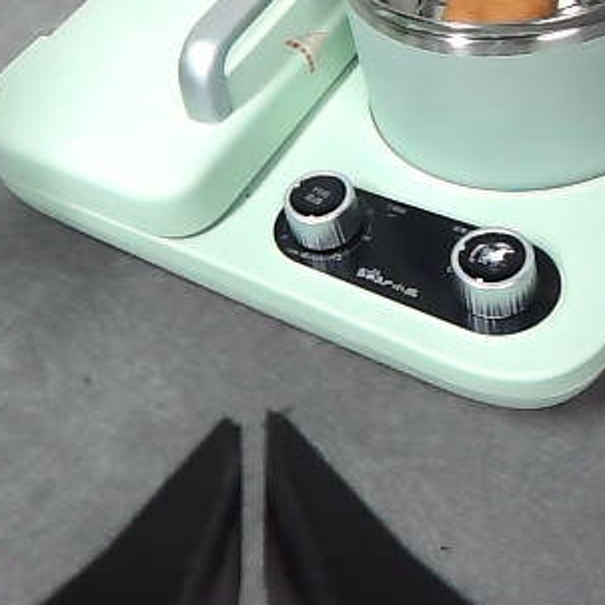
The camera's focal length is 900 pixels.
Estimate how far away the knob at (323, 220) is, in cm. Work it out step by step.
True size ≈ 3.6 cm
Endpoints: (323, 173), (323, 251)
Apparent size = 251 - 173 = 78 px
Depth = focal length * true size / apparent size = 900 * 3.6 / 78 = 41.5 cm
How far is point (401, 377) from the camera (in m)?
0.42
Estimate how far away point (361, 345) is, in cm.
39.7
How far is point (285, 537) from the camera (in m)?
0.10
